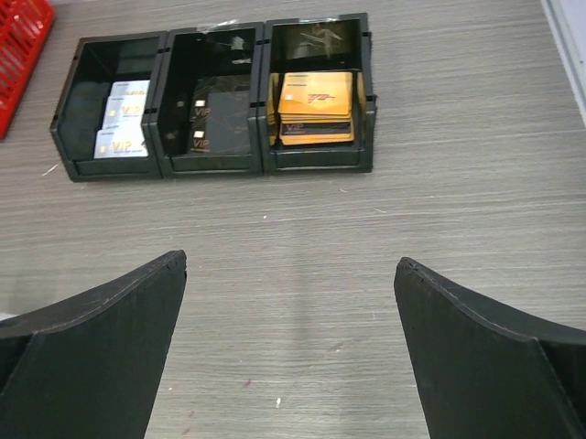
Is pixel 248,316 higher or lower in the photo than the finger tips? lower
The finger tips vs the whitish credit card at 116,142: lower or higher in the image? lower
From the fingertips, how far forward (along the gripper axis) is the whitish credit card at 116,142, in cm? 28.6 centimetres
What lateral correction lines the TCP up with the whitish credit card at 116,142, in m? left 0.226 metres
